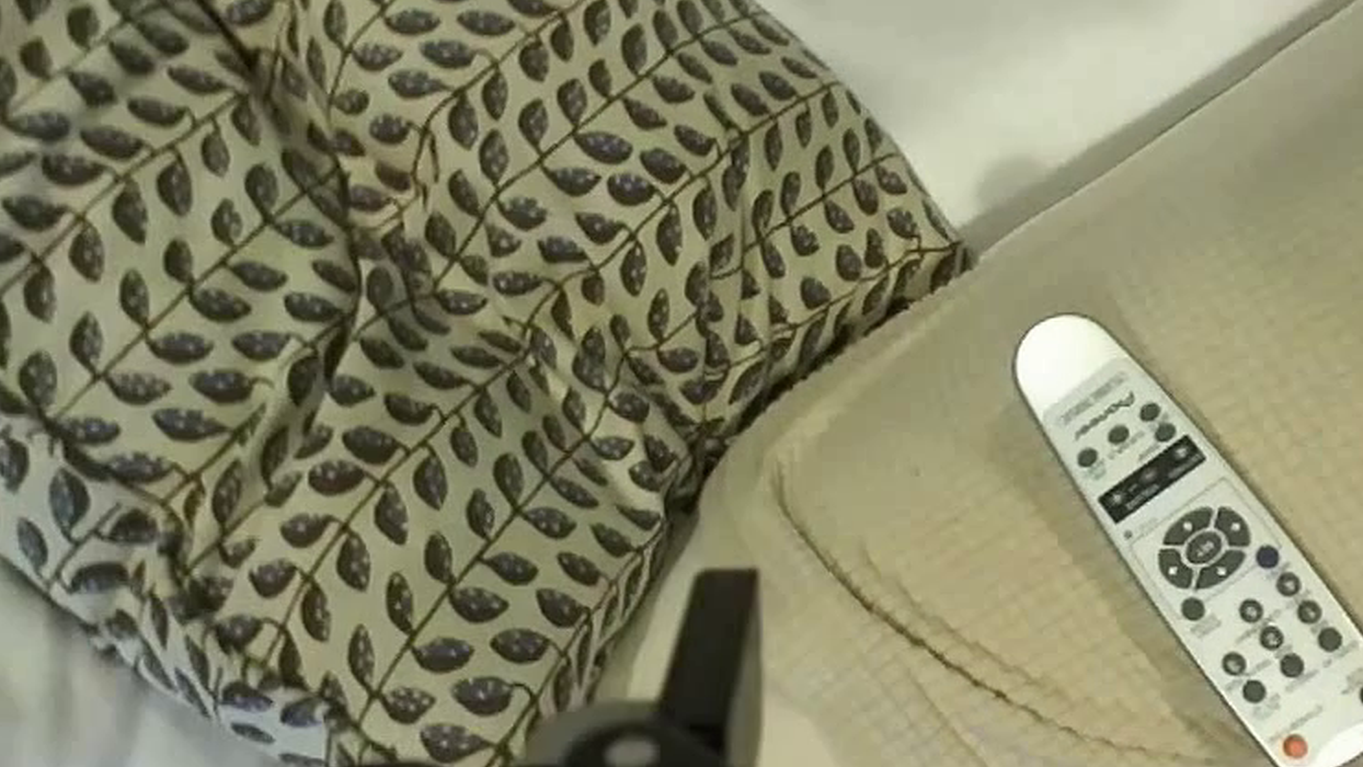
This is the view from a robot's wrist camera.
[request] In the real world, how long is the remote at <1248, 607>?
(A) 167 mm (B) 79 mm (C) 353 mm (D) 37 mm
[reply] (A)
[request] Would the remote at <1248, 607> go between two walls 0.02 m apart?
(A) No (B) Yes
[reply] (A)
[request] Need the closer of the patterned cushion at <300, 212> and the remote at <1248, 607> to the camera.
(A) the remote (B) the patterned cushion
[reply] (A)
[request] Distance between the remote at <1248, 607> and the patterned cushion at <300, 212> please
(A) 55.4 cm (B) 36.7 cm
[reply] (B)
